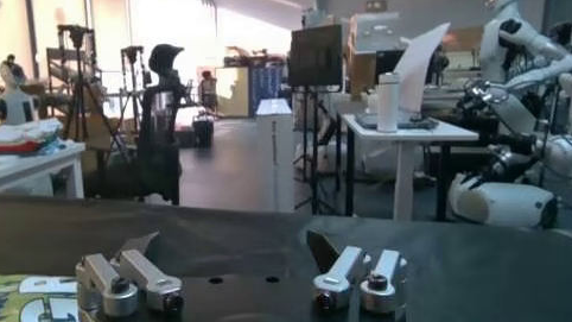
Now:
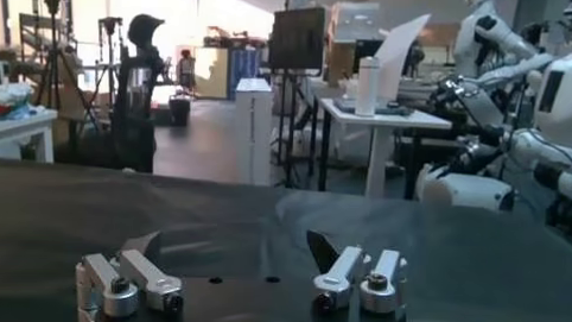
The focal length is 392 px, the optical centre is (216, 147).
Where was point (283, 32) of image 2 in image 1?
[300, 51]
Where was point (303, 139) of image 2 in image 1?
[328, 154]
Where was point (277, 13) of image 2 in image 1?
[294, 32]
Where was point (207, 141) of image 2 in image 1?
[231, 161]
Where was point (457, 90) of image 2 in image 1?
[485, 97]
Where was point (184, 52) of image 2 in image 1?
[205, 74]
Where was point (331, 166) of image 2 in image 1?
[358, 181]
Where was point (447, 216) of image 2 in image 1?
[475, 237]
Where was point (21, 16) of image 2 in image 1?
[49, 50]
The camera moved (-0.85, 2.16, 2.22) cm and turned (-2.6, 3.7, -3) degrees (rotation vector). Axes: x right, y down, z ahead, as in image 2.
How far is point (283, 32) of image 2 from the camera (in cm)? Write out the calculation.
Match in image 1: (300, 51)
Lens distortion: small
Corrected for the turn = (300, 51) rotated by (2.6, -3.7, 3) degrees = (280, 37)
Parallax in y = 37 - 32 = 5 px, too small to triangulate
Estimated depth ~ 222.2 cm
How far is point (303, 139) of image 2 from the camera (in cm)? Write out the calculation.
Match in image 1: (328, 154)
Lens distortion: small
Corrected for the turn = (328, 154) rotated by (2.6, -3.7, 3) degrees = (301, 141)
Parallax in x = 301 - 303 = -2 px, too small to triangulate
Estimated depth ~ 375.4 cm
